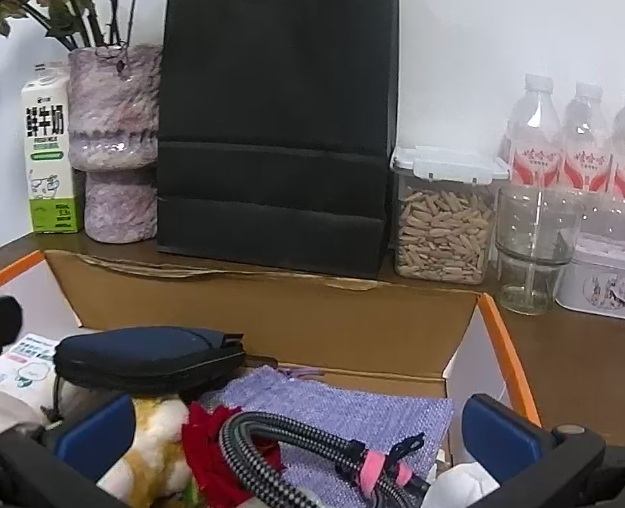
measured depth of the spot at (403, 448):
22.6 cm
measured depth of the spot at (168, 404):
22.4 cm
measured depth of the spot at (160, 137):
54.1 cm
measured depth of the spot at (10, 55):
68.1 cm
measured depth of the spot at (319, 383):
31.3 cm
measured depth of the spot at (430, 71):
55.7 cm
